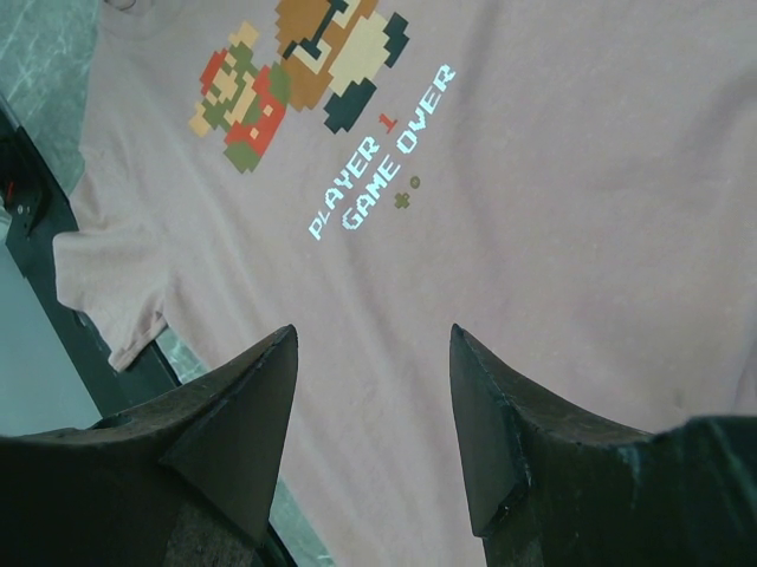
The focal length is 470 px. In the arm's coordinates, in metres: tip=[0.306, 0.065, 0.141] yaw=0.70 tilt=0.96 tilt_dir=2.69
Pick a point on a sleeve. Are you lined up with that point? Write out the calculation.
Sleeve: pixel (111, 266)
Spot straight below the gripper: (496, 308)
Gap right in the image ≈ -0.386 m
Gap up in the image ≈ 0.026 m
Image right, in the arm's axes = (cos(yaw), sin(yaw)) = (cos(0.70), sin(0.70)) = (0.765, 0.644)
Image up, in the arm's axes = (-sin(yaw), cos(yaw)) = (-0.644, 0.765)
Move = gap right * image right + gap up * image up = -0.386 * (0.765, 0.644) + 0.026 * (-0.644, 0.765) = (-0.312, -0.229) m
Goal = tip + move = (0.306, 0.065) + (-0.312, -0.229) = (-0.006, -0.164) m
Distance to move = sqrt((-0.312)^2 + (-0.229)^2) = 0.387 m
Lined up (within 0.02 m)? 0.387 >= 0.02, so no
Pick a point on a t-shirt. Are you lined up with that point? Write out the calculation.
T-shirt: pixel (371, 174)
Spot straight below the gripper: (496, 308)
Gap right in the image ≈ -0.082 m
Gap up in the image ≈ 0.083 m
Image right, in the arm's axes = (cos(yaw), sin(yaw)) = (cos(0.70), sin(0.70)) = (0.765, 0.644)
Image up, in the arm's axes = (-sin(yaw), cos(yaw)) = (-0.644, 0.765)
Move = gap right * image right + gap up * image up = -0.082 * (0.765, 0.644) + 0.083 * (-0.644, 0.765) = (-0.116, 0.011) m
Goal = tip + move = (0.306, 0.065) + (-0.116, 0.011) = (0.190, 0.076) m
Distance to move = sqrt((-0.116)^2 + 0.011^2) = 0.117 m
Lined up (within 0.02 m)? 0.117 >= 0.02, so no
